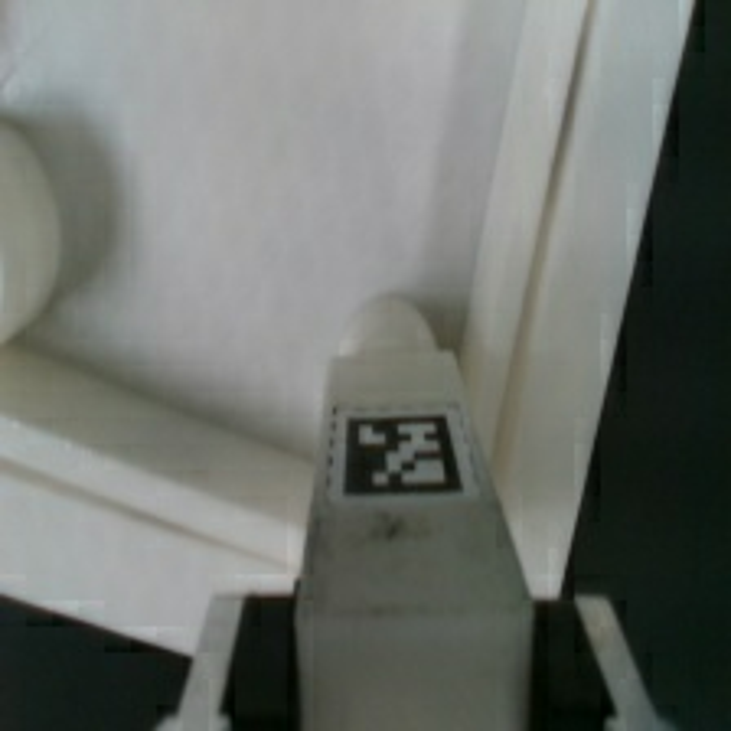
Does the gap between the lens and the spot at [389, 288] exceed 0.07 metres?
Yes
